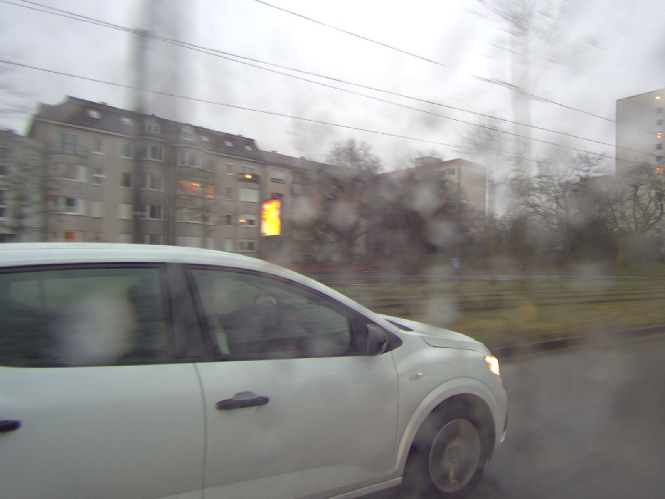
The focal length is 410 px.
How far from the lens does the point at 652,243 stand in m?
48.7

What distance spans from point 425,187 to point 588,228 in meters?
24.8

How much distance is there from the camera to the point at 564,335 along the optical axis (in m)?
6.74

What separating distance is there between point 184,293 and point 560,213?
49.2 meters

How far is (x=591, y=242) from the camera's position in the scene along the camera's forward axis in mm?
45223

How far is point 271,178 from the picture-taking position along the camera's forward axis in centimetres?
5226

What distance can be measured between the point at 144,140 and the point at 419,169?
31.7m

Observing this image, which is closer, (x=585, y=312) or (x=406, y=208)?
(x=585, y=312)

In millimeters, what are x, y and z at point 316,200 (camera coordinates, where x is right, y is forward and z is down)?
(-1280, 32891, -3745)

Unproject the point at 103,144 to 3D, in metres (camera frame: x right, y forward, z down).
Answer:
(-21.85, 40.75, -9.65)

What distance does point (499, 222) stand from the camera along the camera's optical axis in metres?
43.3

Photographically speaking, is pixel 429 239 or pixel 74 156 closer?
pixel 74 156

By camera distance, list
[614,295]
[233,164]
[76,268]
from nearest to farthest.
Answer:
[76,268] < [614,295] < [233,164]

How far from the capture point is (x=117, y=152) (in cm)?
4145

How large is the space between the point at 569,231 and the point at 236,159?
3871 centimetres

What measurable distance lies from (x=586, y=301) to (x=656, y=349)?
20.5 feet

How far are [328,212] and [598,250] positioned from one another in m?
32.1

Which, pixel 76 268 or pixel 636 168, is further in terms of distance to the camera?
pixel 636 168

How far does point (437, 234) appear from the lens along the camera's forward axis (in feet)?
150

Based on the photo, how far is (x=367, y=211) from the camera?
38.9m

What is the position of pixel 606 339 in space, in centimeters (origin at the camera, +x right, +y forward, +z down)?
(489, 700, 155)

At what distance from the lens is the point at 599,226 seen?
4567cm

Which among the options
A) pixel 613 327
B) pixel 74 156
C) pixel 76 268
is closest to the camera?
pixel 76 268
